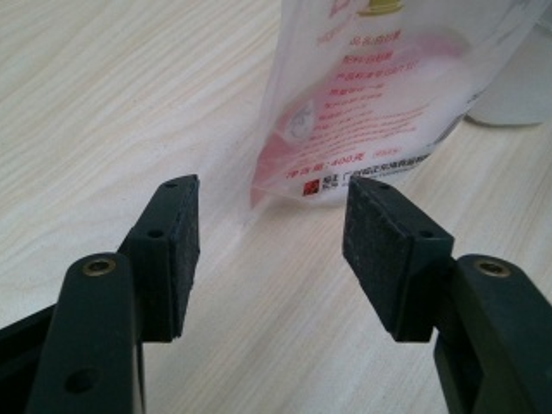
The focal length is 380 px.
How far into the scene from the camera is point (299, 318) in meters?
0.171

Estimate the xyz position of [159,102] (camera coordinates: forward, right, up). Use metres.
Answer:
(0.214, -0.068, 0.061)

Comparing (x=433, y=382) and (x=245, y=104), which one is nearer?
(x=433, y=382)

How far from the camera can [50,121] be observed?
19.7cm

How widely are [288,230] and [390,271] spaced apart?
105mm

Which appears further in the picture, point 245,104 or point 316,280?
point 245,104

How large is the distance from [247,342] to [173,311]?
3.59 inches

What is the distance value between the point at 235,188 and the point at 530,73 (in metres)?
0.169

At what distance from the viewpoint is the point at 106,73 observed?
0.218m

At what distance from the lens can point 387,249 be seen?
0.088 meters

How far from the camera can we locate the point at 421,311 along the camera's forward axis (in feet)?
0.279

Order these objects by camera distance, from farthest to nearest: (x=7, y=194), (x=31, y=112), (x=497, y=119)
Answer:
(x=497, y=119) > (x=31, y=112) > (x=7, y=194)

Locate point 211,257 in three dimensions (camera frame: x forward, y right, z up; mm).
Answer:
(177, -31, -24)

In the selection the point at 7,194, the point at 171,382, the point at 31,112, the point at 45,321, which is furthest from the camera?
the point at 31,112

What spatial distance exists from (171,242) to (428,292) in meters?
0.056

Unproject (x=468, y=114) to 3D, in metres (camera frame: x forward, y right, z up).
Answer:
(0.240, 0.118, 0.057)

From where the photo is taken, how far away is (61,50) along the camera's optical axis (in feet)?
0.725

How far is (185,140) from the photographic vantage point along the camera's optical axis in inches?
8.07

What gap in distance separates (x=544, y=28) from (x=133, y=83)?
0.214 m

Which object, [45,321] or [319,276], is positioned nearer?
[45,321]

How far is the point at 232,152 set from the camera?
20.6 cm

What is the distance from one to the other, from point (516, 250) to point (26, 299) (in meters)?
0.240

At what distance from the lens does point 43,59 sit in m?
0.216
